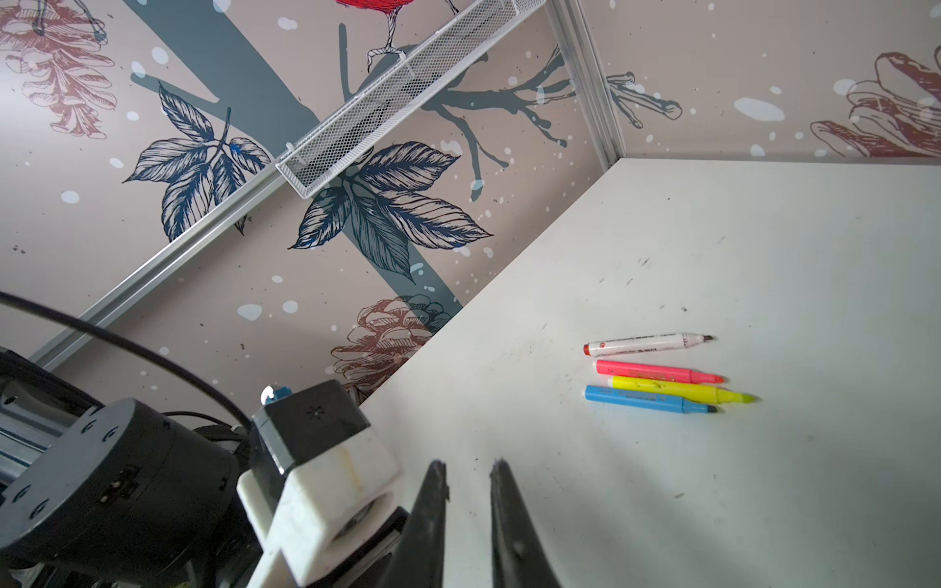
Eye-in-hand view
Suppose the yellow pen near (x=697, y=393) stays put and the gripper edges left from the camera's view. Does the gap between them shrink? No
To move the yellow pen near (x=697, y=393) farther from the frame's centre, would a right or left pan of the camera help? Left
